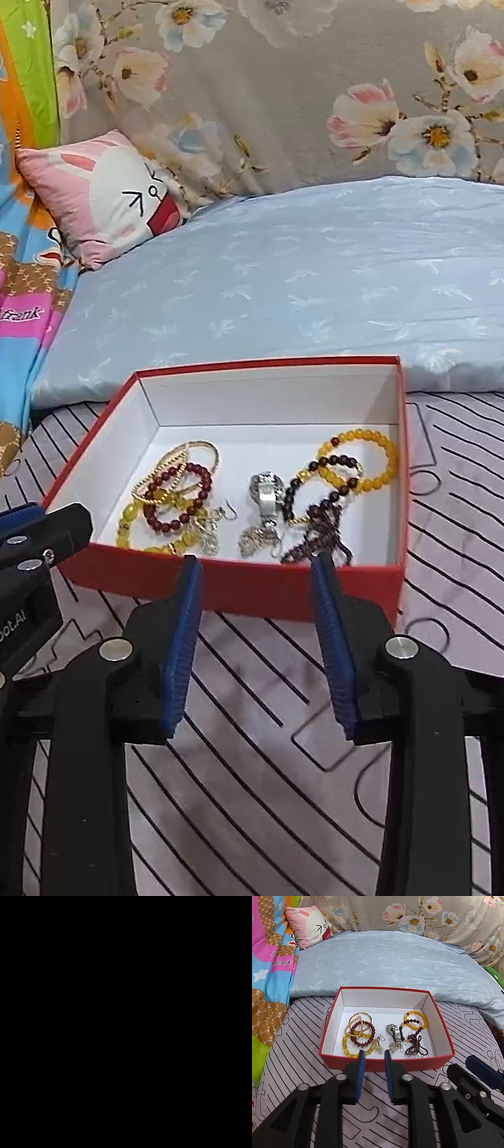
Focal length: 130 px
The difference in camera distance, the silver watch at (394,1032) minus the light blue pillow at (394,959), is -9.2 inches.
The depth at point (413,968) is 17.7 inches.
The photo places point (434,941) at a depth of 32.8 inches.
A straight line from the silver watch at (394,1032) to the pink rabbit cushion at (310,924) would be 32.8 inches long.
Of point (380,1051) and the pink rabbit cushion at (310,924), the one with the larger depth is the pink rabbit cushion at (310,924).
